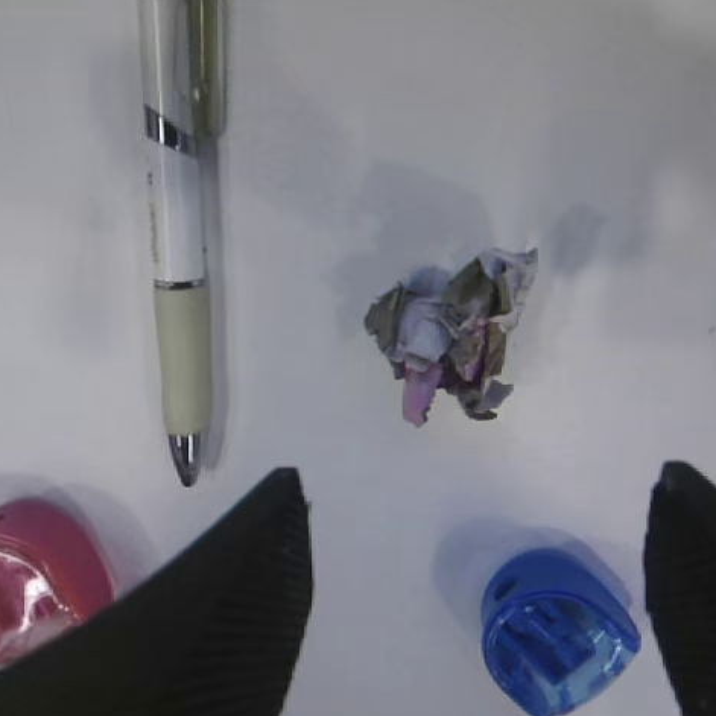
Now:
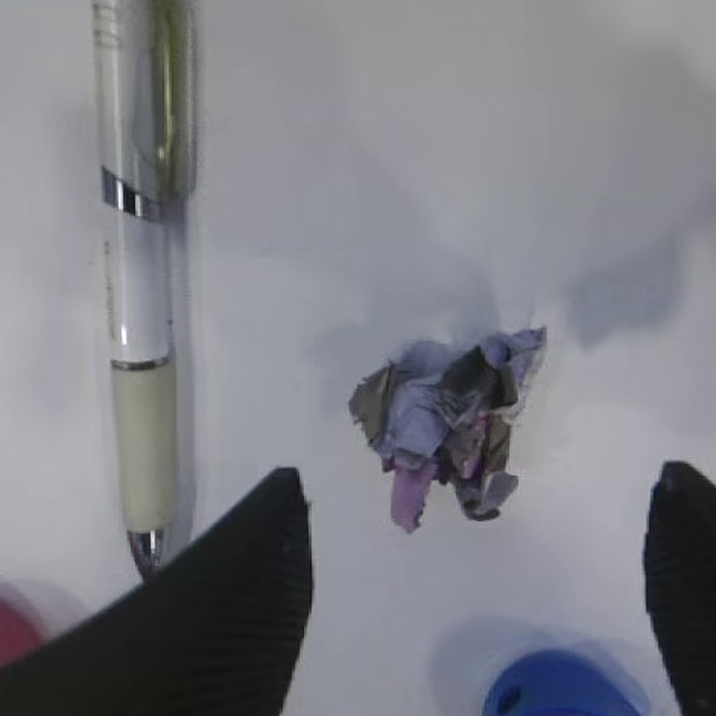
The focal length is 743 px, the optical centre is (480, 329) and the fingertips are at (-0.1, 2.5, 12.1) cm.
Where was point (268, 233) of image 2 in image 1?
[291, 167]
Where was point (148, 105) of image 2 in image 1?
[185, 50]
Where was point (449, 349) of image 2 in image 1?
[451, 272]
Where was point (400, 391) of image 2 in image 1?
[409, 307]
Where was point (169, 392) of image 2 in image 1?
[204, 310]
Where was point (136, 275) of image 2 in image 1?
[176, 204]
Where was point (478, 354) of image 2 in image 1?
[477, 266]
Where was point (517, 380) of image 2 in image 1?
[511, 292]
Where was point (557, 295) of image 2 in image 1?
[545, 223]
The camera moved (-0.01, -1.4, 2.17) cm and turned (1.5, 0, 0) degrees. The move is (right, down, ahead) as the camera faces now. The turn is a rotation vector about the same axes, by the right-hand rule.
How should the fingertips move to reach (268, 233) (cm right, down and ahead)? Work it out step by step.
Match in image 1: (291, 167)
Lens distortion: small
With the camera's turn undone = (291, 167) rotated by (-1.5, 0, 0) degrees = (292, 187)
Parallax in y = 187 - 233 = -46 px
Pixels from centre = 187 - 329 = -142 px
Depth = (focal length · move down - pixels from centre · move ahead) / parallax = (743 · (-1.4) - (-142) · 2.17) / (-46) = (-1040.2 - (-308.14)) / (-46) = -732.06 / (-46) = 15.9 cm
Right of the camera = (x - centre x) · depth / focal length = (268 - 480) · 15.9 / 743 = -4.5 cm
Down from the camera = (y - centre y) · depth / focal length = (233 - 329) · 15.9 / 743 = -2.1 cm
From the fingertips = (right, down, depth) - fingertips = (-4.5, -2.1, 15.9) - (-0.1, 2.5, 12.1) = (-4.4, -4.6, 3.8) cm
Would closing now pinch that exact spot? no
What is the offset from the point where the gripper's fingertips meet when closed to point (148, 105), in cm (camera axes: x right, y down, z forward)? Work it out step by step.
Match in image 1: (185, 50)
Lens distortion: small
With the camera's turn undone = (185, 50) rotated by (-1.5, 0, 0) degrees = (188, 72)
Parallax in x = 188 - 148 = 40 px
Pixels from centre = 188 - 480 = -292 px
Depth = (focal length · move right - pixels from centre · move ahead) / parallax = (743 · (-0.01) - (-292) · 2.17) / 40 = (-7.43 - (-633.64)) / 40 = 626.21 / 40 = 15.7 cm
Right of the camera = (x - centre x) · depth / focal length = (148 - 480) · 15.7 / 743 = -7.0 cm
Down from the camera = (y - centre y) · depth / focal length = (105 - 329) · 15.7 / 743 = -4.7 cm
From the fingertips = (right, down, depth) - fingertips = (-7.0, -4.7, 15.7) - (-0.1, 2.5, 12.1) = (-6.9, -7.2, 3.6) cm
Would closing now pinch that exact spot? no
